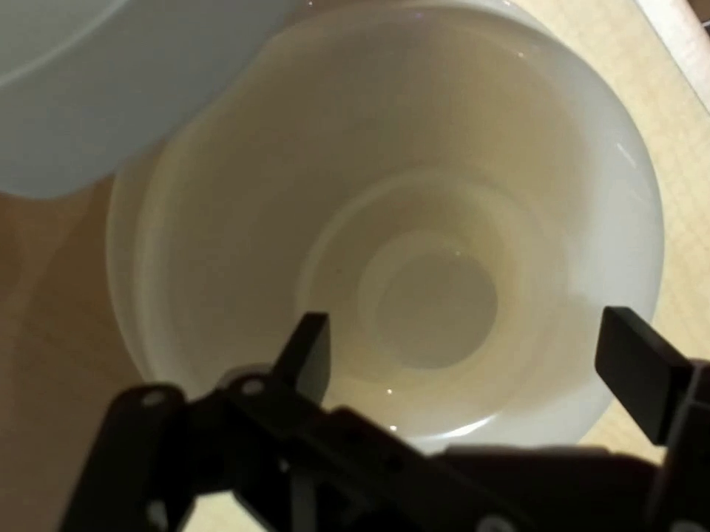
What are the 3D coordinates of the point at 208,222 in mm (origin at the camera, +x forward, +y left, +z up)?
(192, 52, 16)

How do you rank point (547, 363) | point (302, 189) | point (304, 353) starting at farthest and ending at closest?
point (547, 363) → point (302, 189) → point (304, 353)

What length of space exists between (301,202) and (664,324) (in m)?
0.186

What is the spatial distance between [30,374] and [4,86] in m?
0.137

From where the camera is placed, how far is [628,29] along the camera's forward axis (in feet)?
0.697

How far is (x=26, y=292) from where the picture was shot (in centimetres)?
18.9

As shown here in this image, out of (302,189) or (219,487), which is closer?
(219,487)

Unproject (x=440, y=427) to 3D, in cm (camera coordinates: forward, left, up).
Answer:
(22.0, -3.5, -6.6)

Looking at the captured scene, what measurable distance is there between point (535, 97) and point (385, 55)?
0.056 m

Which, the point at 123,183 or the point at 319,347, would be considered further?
the point at 123,183

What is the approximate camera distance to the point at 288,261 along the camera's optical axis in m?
0.206

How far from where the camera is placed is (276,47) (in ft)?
0.585

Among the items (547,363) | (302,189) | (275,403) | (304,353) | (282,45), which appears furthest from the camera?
(547,363)

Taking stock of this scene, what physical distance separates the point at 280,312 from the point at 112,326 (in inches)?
2.41

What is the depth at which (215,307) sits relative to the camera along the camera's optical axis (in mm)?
202

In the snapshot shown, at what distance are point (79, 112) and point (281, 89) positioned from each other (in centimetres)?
9.3

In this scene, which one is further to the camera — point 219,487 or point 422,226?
point 422,226

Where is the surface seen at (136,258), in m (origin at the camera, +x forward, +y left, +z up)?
(0.192, 0.077, 0.003)

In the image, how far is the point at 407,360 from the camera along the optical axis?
22.1cm

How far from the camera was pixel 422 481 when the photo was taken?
0.079m

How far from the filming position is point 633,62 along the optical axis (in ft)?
0.712

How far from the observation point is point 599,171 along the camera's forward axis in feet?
0.671

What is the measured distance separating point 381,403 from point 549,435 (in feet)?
0.230
